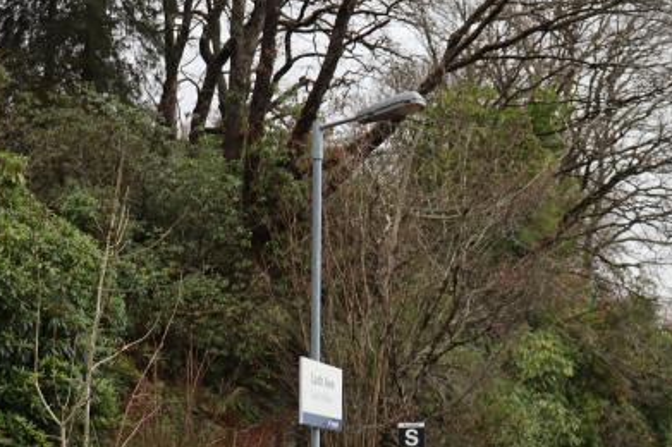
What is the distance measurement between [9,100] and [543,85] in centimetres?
1261

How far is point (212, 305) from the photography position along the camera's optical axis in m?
15.0

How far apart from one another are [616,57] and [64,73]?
12.9 metres

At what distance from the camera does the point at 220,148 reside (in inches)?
820

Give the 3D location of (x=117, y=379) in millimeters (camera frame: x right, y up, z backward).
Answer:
(-2691, -1945, -12178)

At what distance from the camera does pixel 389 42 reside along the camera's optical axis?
19629 millimetres

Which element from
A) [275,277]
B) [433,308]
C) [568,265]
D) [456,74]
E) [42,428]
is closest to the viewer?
[42,428]

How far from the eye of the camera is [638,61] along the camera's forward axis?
22821 millimetres

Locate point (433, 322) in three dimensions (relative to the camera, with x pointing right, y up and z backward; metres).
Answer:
(1.35, -1.36, -13.10)

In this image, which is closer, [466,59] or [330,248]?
[330,248]

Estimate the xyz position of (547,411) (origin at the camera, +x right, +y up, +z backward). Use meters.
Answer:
(4.04, -3.59, -17.85)

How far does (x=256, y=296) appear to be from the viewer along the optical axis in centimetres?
1508

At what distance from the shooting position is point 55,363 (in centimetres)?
1036

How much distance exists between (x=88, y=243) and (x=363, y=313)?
3513mm

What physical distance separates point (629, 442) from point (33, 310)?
18.8 metres

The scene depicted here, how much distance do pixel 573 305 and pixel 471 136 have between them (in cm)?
626

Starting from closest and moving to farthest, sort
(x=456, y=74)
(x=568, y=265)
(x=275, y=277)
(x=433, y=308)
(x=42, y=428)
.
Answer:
(x=42, y=428) < (x=433, y=308) < (x=275, y=277) < (x=568, y=265) < (x=456, y=74)

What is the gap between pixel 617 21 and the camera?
79.3ft

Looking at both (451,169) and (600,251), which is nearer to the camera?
(451,169)

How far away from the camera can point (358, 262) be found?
13.2 m

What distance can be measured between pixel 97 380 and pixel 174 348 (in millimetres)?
4686

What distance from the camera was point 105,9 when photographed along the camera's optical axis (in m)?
22.6
